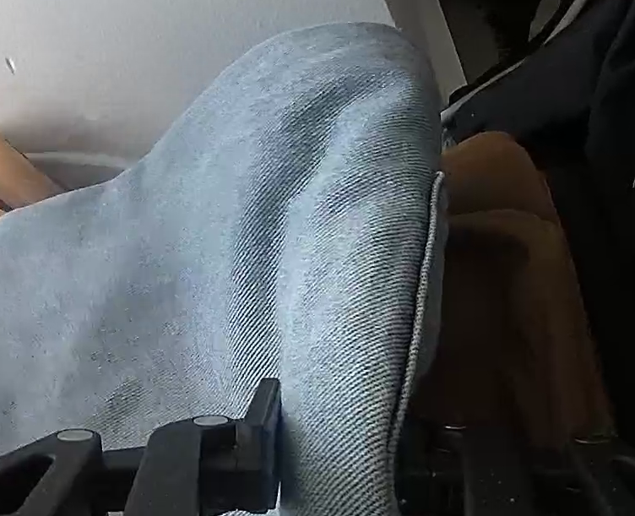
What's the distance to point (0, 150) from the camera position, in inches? 11.1 inches
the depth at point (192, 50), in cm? 27.0 centimeters
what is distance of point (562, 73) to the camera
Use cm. 26.6 centimeters
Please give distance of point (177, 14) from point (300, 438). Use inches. 8.2 inches
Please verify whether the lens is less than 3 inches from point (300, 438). no
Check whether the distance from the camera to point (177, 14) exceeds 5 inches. yes
